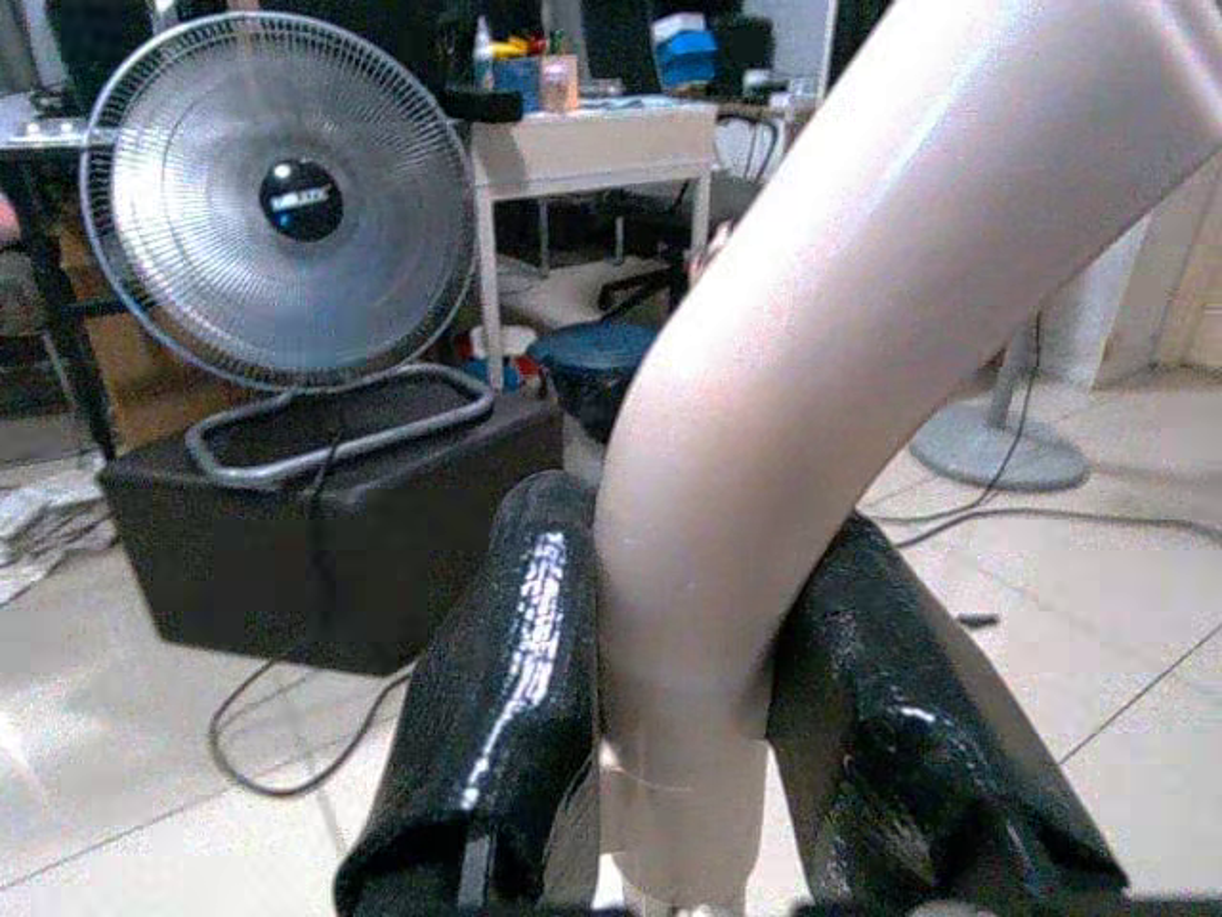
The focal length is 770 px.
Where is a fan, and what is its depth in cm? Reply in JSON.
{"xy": [277, 211], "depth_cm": 85.7}
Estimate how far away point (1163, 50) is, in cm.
6.1
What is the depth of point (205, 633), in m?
1.03
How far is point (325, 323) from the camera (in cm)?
91.5
